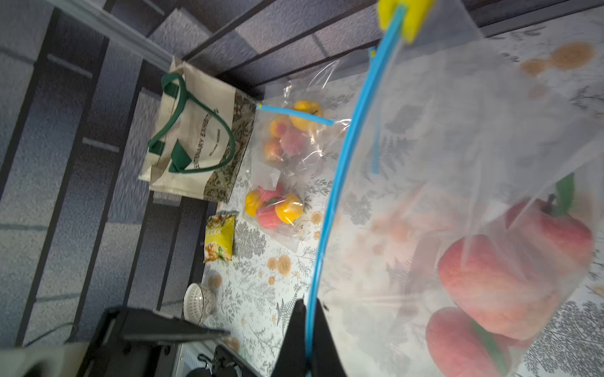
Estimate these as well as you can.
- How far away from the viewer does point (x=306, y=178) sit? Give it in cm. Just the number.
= 53.6
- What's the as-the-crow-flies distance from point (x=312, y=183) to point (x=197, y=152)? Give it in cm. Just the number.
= 31.9
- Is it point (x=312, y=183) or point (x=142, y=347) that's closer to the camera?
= point (x=142, y=347)
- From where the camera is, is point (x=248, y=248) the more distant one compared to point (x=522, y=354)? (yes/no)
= Yes.
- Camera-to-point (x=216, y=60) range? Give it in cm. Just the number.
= 62.8
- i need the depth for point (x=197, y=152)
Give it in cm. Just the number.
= 56.5
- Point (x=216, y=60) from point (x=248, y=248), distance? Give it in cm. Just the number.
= 52.7
